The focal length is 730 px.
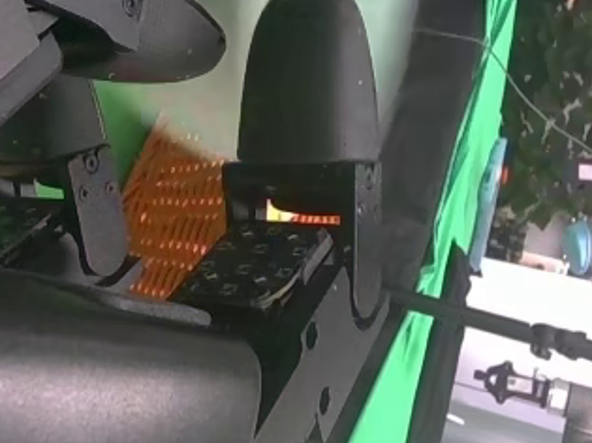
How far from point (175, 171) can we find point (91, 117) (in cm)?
21.5

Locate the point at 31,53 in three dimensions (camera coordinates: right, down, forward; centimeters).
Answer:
(-3.4, -2.1, 9.1)

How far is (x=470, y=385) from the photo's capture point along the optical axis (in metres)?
1.545

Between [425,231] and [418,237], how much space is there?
0.014 metres

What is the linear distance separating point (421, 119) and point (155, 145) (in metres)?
0.744

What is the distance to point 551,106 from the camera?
433.1cm

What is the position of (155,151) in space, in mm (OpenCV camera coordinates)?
(-75, -38, 383)

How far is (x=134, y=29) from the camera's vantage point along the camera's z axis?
0.107 m

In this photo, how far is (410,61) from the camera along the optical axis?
3.650ft

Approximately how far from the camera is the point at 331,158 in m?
0.137

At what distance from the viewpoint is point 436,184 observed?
1.034 m

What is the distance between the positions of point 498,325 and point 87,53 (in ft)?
2.802

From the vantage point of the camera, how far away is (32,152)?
5.52 inches

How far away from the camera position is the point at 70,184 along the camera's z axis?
5.60 inches

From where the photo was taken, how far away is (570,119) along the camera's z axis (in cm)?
428.9

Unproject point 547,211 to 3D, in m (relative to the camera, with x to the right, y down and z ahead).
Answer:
(1.512, -0.067, 4.447)

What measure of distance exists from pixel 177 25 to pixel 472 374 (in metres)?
1.500

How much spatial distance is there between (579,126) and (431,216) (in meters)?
3.600
